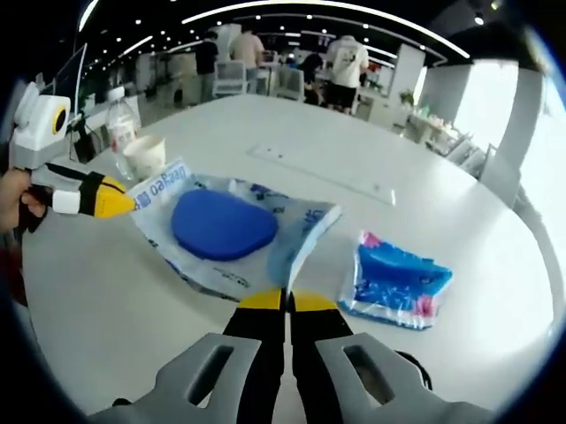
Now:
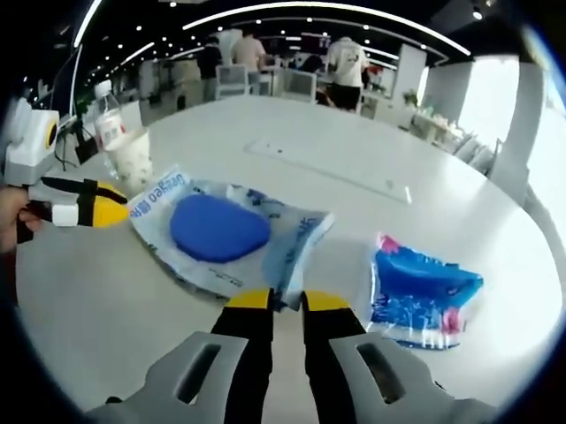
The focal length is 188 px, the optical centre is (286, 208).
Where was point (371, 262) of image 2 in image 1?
[354, 254]
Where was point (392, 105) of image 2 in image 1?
[388, 104]
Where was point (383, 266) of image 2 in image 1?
[364, 257]
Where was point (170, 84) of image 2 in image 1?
[166, 77]
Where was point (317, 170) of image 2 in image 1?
[312, 173]
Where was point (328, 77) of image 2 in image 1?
[326, 74]
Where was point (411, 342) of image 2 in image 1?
[388, 319]
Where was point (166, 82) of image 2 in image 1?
[163, 75]
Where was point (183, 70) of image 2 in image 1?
[180, 63]
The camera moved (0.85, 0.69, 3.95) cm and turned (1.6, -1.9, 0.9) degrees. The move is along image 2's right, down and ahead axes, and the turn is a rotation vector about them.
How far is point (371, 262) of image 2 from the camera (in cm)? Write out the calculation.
Match in image 1: (354, 254)
Lens distortion: too large to triangulate
Depth by eye ~ 12.5 cm
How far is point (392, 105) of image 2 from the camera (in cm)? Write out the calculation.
Match in image 1: (388, 104)
Lens distortion: too large to triangulate
Depth by eye ~ 210.1 cm
